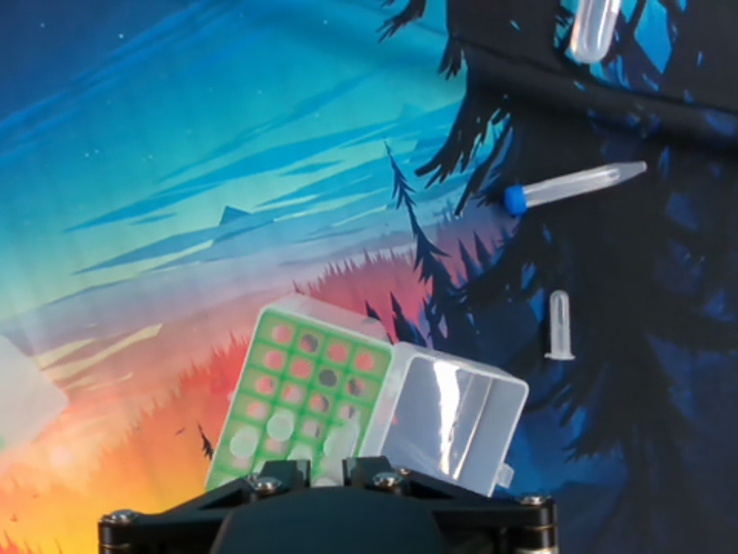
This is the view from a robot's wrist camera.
1. Camera distance of pixel x=13, y=411 in cm? Just the number.
48.7
2. If I'm looking through this camera, how far away is pixel x=454, y=345 in cm? Just the number.
55.5
3. Checking: how far is pixel x=302, y=427 from my camera right now in cm? Just the number.
41.9
4. How far from the camera would you say pixel x=583, y=517 is in cm? Just the number.
56.8
5. what is distance of pixel x=600, y=191 to the camera
[cm] Just the number.
54.5
